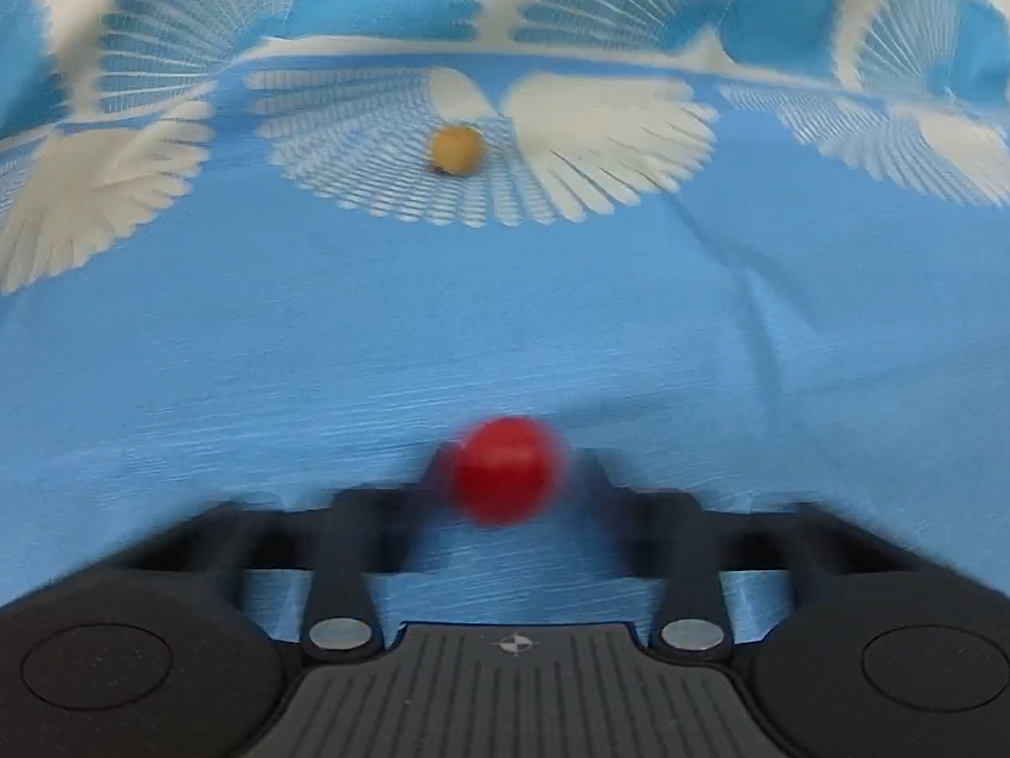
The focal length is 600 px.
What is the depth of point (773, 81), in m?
0.374
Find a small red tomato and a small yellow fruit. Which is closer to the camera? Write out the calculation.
Small red tomato: pixel (504, 475), depth ≈ 12.7 cm
Small yellow fruit: pixel (455, 146), depth ≈ 27.7 cm
Compare the depths: 12.7 < 27.7
Closer to the camera: small red tomato
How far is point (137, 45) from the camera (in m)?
0.298
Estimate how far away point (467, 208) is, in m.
0.260
